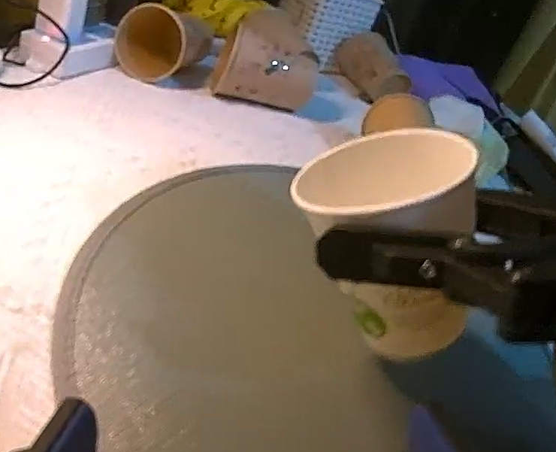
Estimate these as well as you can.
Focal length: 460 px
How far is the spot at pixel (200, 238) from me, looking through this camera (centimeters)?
About 24.8 cm.
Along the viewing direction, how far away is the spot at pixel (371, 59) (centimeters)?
Maybe 52.2 cm.
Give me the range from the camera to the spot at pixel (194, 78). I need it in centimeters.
I'd say 43.3 cm.
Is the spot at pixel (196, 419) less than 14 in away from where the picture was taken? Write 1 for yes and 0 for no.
1
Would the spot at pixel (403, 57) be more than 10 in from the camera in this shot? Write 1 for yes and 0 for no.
1
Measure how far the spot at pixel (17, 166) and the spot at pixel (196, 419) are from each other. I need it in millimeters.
My estimate is 190 mm.
